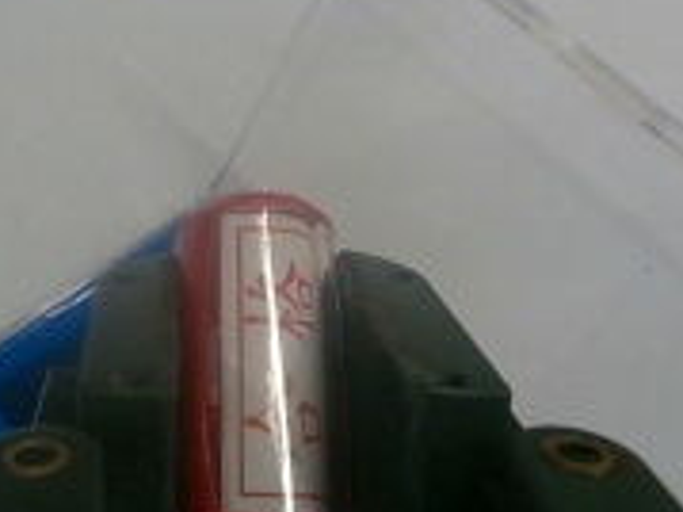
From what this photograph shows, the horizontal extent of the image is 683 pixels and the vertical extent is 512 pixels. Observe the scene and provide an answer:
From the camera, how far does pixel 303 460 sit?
0.086 metres

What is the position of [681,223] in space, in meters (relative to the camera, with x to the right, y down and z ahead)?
(0.095, -0.009, 0.261)

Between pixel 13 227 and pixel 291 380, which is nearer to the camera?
pixel 291 380

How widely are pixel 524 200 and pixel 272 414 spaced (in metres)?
0.179

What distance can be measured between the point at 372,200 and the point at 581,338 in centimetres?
6.6

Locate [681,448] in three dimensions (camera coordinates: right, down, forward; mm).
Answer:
(83, 49, 226)

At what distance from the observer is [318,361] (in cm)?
9.1

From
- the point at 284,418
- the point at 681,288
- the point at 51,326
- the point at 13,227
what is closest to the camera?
the point at 284,418

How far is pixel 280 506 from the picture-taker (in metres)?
0.083

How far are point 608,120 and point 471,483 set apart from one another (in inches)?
8.66

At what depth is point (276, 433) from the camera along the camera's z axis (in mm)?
86

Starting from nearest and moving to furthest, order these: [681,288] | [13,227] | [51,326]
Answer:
[51,326], [13,227], [681,288]

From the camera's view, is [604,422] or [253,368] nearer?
[253,368]

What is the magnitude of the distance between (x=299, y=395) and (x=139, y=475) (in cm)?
2.2

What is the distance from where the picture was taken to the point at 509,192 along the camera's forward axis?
0.253 metres

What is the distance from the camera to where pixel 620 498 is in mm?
69

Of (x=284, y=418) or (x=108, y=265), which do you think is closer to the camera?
(x=284, y=418)

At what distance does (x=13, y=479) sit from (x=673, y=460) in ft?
0.647

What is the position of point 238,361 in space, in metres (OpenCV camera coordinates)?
(-0.011, 0.011, 0.088)

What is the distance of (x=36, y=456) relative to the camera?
0.067m

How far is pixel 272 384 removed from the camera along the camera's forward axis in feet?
0.288

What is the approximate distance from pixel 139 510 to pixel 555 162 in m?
0.212

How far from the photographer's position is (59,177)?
0.733ft
